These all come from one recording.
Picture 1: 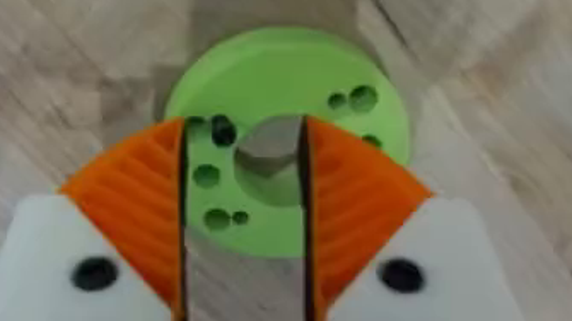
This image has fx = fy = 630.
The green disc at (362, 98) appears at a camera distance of twenty-two centimetres.
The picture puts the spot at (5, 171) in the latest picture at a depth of twenty-three centimetres.
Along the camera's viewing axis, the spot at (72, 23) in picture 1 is twenty-one centimetres out.
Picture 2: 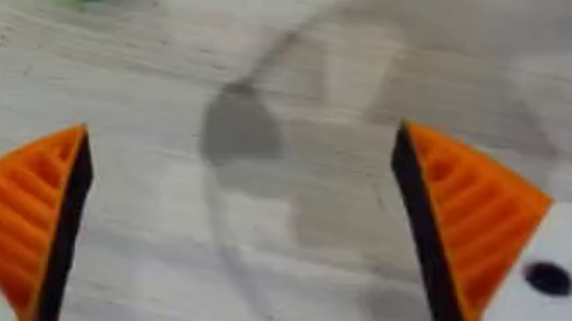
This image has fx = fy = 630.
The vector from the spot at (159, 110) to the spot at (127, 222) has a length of seven centimetres.
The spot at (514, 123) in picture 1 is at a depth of twenty-five centimetres.
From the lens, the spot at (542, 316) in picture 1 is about thirty-one centimetres away.
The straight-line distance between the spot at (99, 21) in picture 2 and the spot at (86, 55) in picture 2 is two centimetres.
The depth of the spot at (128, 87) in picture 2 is thirty-seven centimetres.
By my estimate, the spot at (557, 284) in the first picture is thirty centimetres from the camera.
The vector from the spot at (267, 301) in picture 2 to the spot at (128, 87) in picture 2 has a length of sixteen centimetres.
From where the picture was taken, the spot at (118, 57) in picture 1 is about twenty-one centimetres away.
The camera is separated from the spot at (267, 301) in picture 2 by thirty-nine centimetres.
